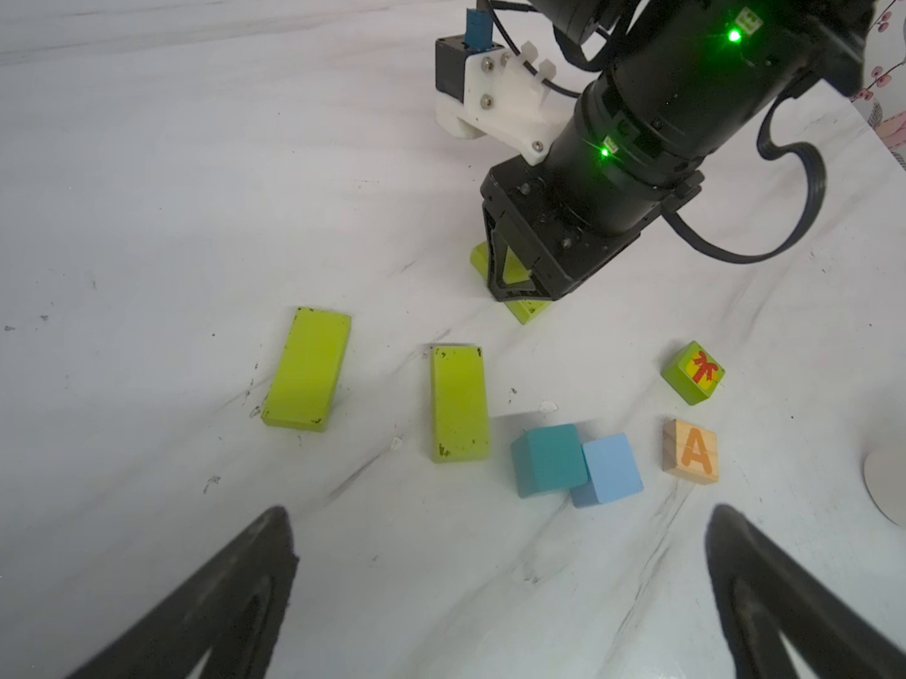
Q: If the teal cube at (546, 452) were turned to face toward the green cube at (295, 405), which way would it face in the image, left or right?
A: Left.
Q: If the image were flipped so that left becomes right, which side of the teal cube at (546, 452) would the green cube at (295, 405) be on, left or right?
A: Right.
